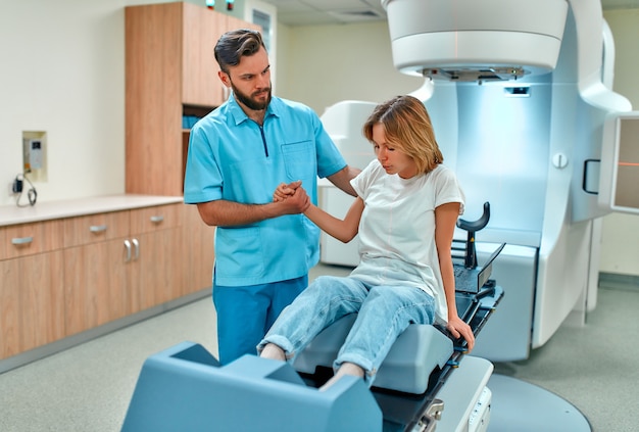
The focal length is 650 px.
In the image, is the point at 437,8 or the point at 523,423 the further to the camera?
the point at 523,423

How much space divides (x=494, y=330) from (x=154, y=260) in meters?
1.99

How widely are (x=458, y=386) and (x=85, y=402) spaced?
1601 millimetres

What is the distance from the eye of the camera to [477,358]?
1964 millimetres

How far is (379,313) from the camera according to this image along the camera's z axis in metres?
1.38

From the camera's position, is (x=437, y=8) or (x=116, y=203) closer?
(x=437, y=8)

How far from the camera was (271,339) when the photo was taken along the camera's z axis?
132 cm

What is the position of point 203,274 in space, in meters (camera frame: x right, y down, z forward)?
(-0.74, 0.37, 4.18)

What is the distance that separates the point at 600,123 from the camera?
2588 mm

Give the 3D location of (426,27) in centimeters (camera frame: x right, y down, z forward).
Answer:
(34, -61, 210)

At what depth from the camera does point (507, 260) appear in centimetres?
256

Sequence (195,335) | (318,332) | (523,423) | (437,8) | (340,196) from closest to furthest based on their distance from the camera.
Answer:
(318,332), (437,8), (523,423), (195,335), (340,196)

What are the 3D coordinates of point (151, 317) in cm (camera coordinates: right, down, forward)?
(-99, 59, 382)

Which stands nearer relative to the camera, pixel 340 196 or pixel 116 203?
pixel 116 203

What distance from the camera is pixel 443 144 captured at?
2.86 m

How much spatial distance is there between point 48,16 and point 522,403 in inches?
122

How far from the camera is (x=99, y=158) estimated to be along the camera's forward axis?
3.98m

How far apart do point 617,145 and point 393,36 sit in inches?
37.6

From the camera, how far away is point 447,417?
1615mm

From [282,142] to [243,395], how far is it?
95 centimetres

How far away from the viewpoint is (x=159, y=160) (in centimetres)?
404

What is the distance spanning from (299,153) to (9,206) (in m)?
2.10

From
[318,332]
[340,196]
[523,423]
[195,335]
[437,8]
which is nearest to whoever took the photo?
[318,332]
